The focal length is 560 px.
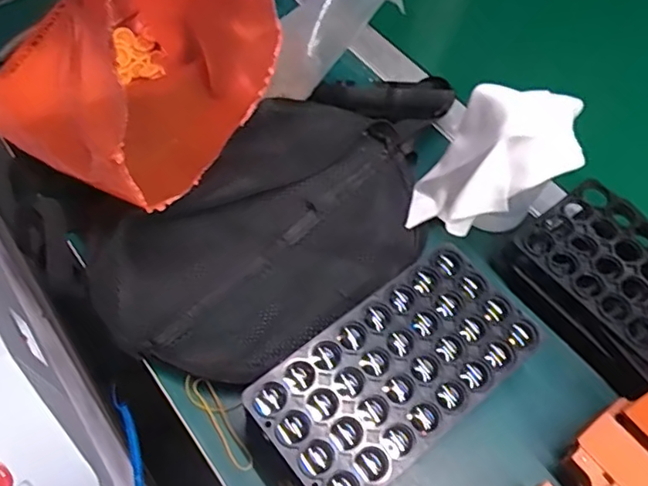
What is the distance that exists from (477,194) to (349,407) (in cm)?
18.8

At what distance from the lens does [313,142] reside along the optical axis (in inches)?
19.62

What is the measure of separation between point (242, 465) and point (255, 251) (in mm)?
167

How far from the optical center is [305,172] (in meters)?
0.484

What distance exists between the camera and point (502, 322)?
0.402 meters

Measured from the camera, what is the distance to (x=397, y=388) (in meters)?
0.372

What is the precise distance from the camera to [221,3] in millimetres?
505

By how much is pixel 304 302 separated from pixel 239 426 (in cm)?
11.0

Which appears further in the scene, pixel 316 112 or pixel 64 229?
pixel 316 112

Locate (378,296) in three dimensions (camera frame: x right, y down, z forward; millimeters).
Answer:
(39, 39, 406)

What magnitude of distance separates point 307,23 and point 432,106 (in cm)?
14.5

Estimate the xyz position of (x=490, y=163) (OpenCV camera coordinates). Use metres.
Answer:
(0.122, -0.058, 0.427)

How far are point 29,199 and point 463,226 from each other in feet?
1.243

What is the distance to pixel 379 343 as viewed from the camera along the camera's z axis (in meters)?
0.387

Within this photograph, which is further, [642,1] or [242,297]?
[642,1]

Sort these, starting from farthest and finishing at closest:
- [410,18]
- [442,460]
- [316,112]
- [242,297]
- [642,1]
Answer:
[410,18] > [642,1] > [316,112] > [242,297] > [442,460]

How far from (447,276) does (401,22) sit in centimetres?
89.4

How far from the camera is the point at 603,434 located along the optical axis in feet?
1.268

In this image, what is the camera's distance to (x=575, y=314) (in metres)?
0.439

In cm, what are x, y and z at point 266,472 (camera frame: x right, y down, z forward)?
(-4.1, 16.2, 38.8)

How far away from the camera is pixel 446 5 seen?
1154 millimetres

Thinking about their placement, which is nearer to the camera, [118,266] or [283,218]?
[118,266]

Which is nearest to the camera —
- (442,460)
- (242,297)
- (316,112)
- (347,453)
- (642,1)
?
(347,453)
